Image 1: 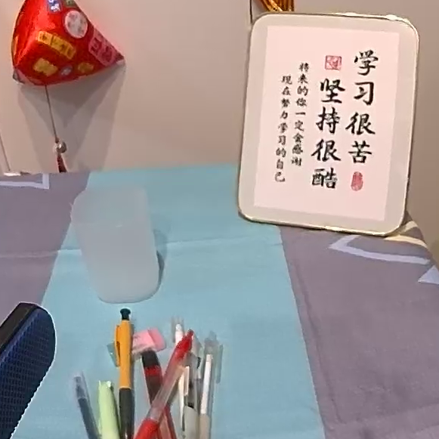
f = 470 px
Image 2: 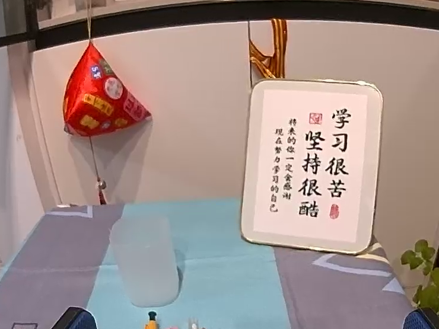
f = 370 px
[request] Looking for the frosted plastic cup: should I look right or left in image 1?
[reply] left
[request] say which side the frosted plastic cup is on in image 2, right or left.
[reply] left
